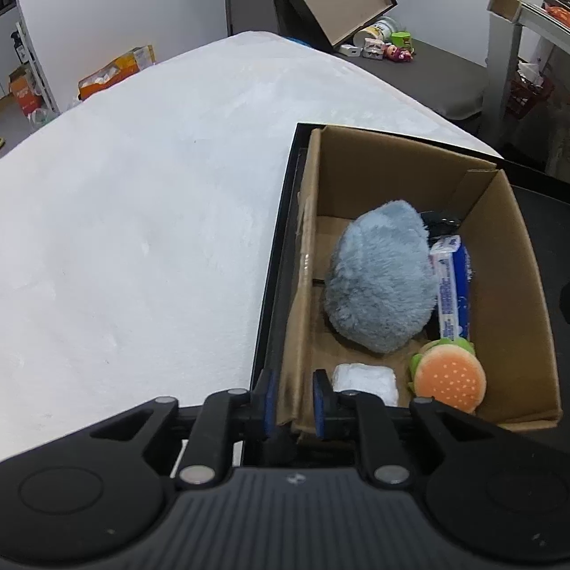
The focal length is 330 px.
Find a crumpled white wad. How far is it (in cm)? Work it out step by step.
Pixel: (366, 379)
Edge pixels: (333, 371), (397, 389)
Size in the image = sqrt((397 - 333)**2 + (389 - 371)**2) = 66 px
Real size ~ 4.2 cm
Distance from the camera = focal length * real size / size in the image = 330 * 4.2 / 66 = 21.0 cm
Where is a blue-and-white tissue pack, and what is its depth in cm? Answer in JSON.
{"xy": [454, 286], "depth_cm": 20.0}
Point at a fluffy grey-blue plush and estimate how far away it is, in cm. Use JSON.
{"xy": [382, 282], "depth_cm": 18.6}
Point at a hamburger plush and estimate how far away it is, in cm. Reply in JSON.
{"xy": [449, 378], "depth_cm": 19.2}
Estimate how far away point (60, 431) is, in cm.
20.4
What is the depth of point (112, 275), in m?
0.272
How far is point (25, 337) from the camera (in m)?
0.239
